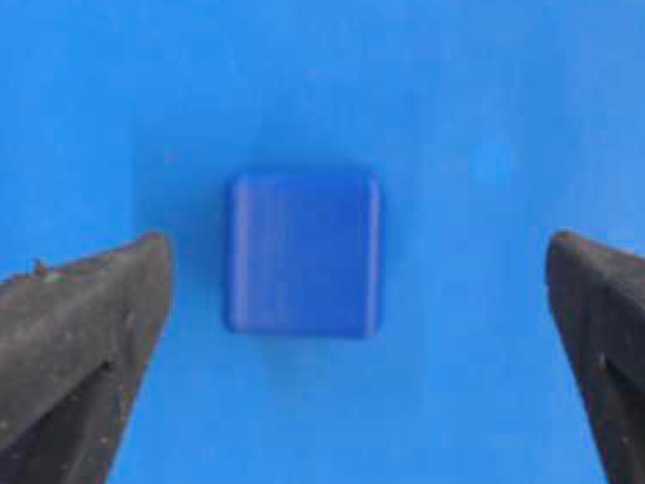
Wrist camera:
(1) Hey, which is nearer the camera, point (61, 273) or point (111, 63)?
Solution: Point (61, 273) is in front.
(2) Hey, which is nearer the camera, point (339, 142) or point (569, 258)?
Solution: Point (569, 258) is in front.
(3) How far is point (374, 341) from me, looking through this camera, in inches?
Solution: 12.7 in, roughly.
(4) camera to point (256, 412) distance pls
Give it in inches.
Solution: That's 12.8 in.
